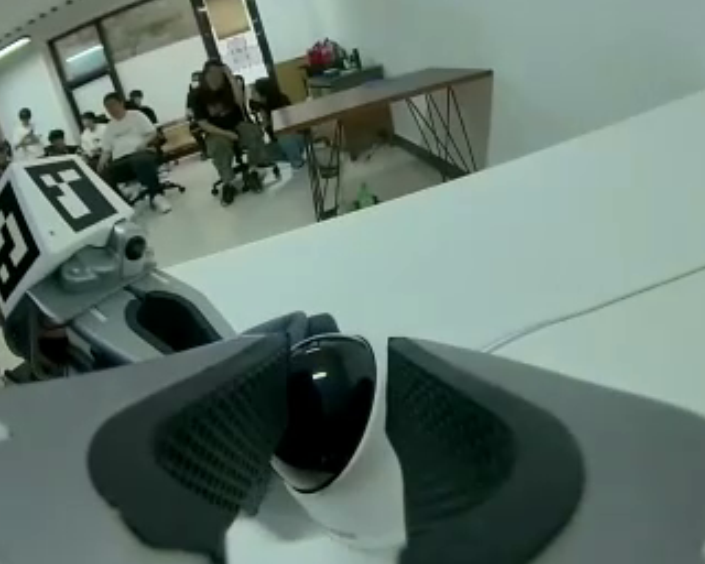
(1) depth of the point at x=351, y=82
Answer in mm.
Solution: 2251 mm
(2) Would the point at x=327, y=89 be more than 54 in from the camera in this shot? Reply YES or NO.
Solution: YES
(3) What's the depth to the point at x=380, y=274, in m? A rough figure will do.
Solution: 0.33 m
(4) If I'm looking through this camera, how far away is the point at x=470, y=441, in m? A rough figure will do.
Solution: 0.08 m
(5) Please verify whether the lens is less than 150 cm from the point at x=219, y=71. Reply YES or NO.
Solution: NO
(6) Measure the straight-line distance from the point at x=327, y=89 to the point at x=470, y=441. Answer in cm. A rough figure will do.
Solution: 273 cm
